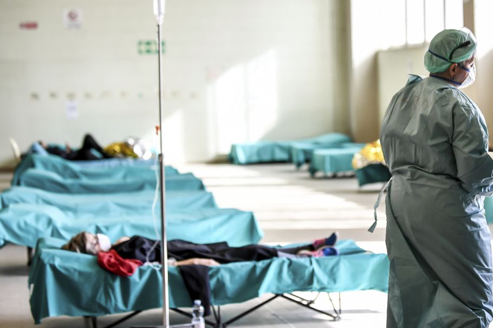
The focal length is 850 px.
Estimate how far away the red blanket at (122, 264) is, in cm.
511.7
